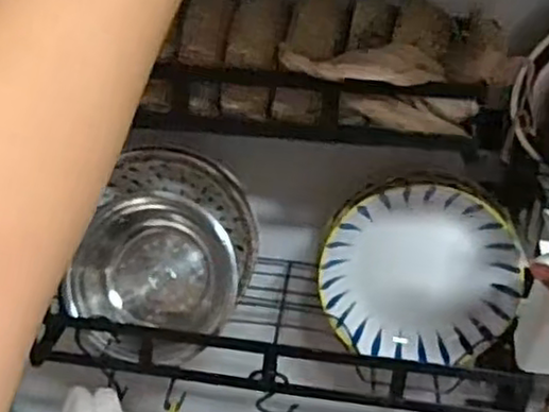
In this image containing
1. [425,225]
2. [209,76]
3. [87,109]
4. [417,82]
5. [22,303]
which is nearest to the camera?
[22,303]

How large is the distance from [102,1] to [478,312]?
514 mm

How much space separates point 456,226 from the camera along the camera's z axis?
0.647m

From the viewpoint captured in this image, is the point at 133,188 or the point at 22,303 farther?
the point at 133,188

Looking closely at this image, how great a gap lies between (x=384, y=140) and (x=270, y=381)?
0.747 ft

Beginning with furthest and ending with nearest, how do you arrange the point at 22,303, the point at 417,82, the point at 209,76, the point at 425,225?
1. the point at 425,225
2. the point at 209,76
3. the point at 417,82
4. the point at 22,303

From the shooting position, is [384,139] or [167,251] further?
[167,251]

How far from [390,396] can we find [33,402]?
46.3 cm

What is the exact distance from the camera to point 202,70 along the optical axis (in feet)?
1.825

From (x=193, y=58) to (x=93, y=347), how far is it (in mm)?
265

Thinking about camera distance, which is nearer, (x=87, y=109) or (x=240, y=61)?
(x=87, y=109)

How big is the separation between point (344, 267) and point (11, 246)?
0.497 meters

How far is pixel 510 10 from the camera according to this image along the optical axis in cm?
58.7

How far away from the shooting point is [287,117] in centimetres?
56.1

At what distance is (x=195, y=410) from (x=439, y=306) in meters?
0.349

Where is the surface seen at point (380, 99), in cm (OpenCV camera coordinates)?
(7.5, -7.6, 52.0)

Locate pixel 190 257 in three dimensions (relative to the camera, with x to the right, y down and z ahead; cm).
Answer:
(-8.1, 4.9, 70.2)

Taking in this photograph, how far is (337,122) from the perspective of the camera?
56.1 centimetres

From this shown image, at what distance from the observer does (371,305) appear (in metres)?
0.681

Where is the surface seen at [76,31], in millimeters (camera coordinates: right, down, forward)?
(-62, -54, 228)

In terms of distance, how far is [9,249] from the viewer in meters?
0.200

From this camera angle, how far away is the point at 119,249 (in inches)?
26.70

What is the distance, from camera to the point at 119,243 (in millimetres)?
677
